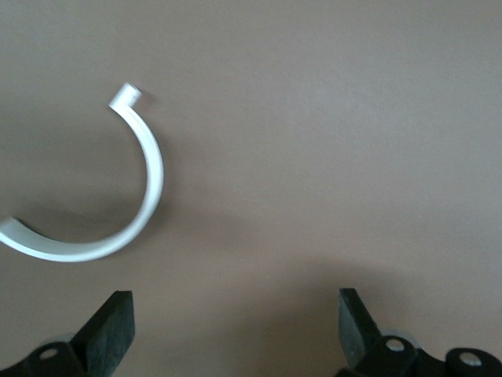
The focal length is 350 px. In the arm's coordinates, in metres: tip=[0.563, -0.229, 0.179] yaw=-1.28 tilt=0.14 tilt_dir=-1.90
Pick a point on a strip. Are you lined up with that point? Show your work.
Strip: at (155, 176)
Spot straight below the gripper: (228, 198)
Gap right in the picture ≈ -0.066 m
Gap up in the picture ≈ 0.028 m
Picture right, in the arm's axes = (cos(yaw), sin(yaw)) = (cos(-1.28), sin(-1.28)) = (0.287, -0.958)
Picture up, in the arm's axes = (-sin(yaw), cos(yaw)) = (0.958, 0.287)
Move = gap right * picture right + gap up * picture up = -0.066 * (0.287, -0.958) + 0.028 * (0.958, 0.287) = (0.008, 0.071) m
Target = tip + move = (0.563, -0.229) + (0.008, 0.071) = (0.571, -0.158) m
Length of the move = sqrt(0.008^2 + 0.071^2) = 0.071 m
Lined up (within 0.02 m)? 0.071 >= 0.02, so no
